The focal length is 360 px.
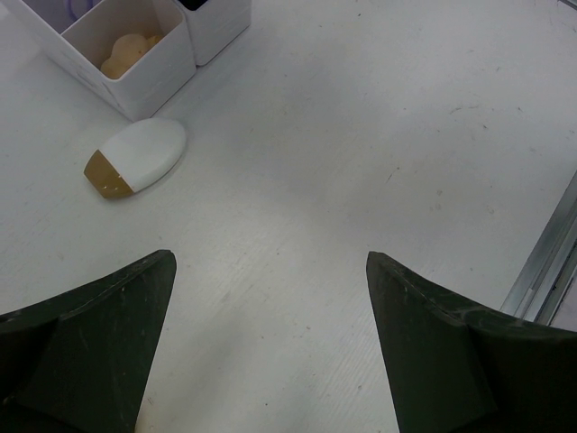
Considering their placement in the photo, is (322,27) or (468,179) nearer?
(468,179)

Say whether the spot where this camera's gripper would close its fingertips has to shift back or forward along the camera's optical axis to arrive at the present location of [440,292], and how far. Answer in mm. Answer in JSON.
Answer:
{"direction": "back", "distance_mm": 52}

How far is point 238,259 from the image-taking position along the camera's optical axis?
328mm

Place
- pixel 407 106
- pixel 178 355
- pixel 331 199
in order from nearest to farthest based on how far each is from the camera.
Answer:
pixel 178 355, pixel 331 199, pixel 407 106

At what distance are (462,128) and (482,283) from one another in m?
0.168

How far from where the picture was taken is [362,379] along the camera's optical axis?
12.01 inches

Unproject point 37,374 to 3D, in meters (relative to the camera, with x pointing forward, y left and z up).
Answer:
(0.068, 0.048, -0.030)

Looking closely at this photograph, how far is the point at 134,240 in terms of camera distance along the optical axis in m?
0.327

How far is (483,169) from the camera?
1.219ft

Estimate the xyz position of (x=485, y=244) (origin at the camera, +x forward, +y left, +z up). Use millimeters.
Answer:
(347, -201, -25)

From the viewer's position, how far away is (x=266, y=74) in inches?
15.28

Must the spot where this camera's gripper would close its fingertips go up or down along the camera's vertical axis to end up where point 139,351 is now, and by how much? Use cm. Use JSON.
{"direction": "down", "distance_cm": 2.6}

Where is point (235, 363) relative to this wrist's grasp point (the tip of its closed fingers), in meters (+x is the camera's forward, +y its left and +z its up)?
(0.153, 0.034, -0.107)

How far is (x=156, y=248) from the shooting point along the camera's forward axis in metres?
0.326

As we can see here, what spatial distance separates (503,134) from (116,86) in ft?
1.292

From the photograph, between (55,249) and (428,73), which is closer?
(55,249)

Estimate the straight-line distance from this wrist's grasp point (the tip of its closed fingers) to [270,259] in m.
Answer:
0.182

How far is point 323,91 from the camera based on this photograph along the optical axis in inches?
15.21

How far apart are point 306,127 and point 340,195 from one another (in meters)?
0.081

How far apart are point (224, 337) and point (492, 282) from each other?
257mm

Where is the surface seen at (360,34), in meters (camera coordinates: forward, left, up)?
(0.413, -0.092, 0.217)

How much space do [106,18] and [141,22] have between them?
36mm

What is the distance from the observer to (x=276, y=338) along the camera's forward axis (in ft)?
1.018

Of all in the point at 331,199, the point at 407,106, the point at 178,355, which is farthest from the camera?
the point at 407,106

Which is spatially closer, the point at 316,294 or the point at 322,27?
the point at 316,294

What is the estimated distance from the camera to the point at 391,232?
345mm
